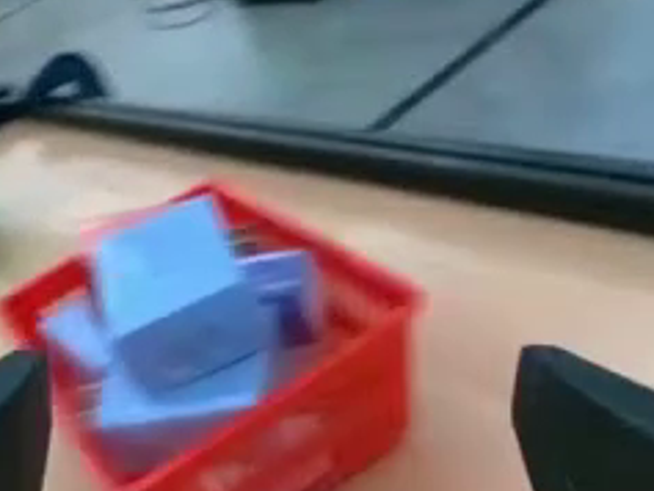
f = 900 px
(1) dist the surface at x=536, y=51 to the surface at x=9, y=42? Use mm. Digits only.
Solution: 3034
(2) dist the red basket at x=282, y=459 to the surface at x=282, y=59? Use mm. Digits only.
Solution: 3039
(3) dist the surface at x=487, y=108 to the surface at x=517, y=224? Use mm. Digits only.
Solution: 2074
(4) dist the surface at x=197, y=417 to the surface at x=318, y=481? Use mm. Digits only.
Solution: 49
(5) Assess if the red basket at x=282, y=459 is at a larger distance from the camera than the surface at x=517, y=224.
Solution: nope
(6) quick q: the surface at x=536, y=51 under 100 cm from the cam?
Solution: nope
